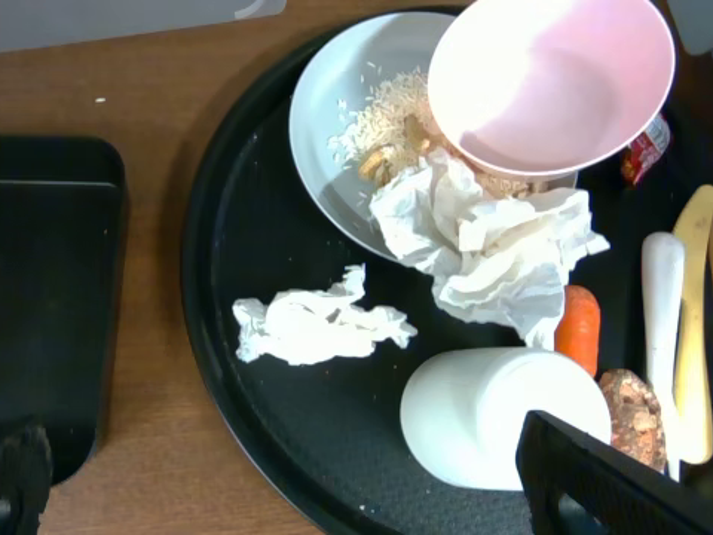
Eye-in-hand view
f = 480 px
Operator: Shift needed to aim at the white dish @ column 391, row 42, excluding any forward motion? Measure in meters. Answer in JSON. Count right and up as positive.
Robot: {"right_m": 0.072, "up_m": 0.067}
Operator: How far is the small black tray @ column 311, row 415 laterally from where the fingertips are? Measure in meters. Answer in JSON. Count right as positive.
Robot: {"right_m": 0.013}
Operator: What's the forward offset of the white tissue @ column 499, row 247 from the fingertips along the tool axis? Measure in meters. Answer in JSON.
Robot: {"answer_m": 0.157}
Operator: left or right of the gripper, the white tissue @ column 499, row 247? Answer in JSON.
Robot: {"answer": "right"}
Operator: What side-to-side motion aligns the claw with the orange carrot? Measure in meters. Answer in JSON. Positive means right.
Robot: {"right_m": 0.160}
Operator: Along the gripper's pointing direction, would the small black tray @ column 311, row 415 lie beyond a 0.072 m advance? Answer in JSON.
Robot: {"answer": true}
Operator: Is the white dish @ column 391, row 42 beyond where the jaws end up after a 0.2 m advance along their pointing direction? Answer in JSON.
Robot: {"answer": true}
